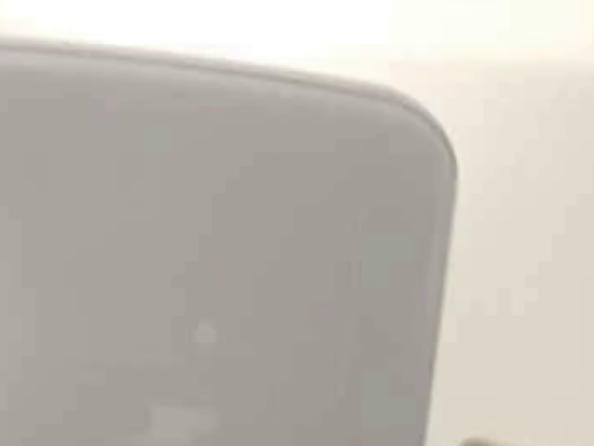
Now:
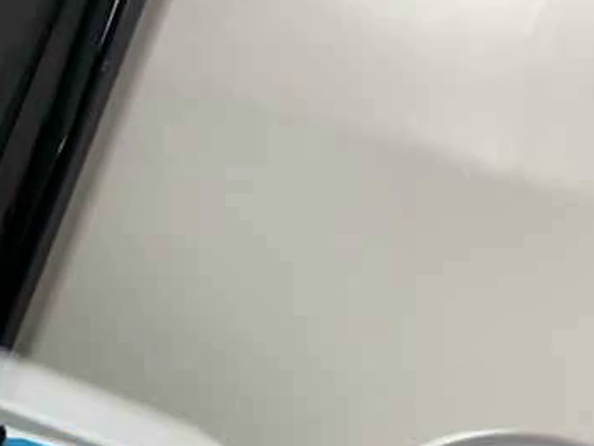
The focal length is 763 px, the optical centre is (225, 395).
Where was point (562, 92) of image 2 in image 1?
out of view
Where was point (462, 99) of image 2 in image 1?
out of view
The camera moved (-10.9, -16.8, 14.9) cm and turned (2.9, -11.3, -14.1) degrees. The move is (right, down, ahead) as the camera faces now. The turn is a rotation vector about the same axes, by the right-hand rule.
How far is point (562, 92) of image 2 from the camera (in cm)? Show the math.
Match in image 1: out of view, so can't triangulate
Depth by eye ≈ 78.3 cm
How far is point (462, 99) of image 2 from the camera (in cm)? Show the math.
Match in image 1: out of view, so can't triangulate
Depth by eye ≈ 81.7 cm
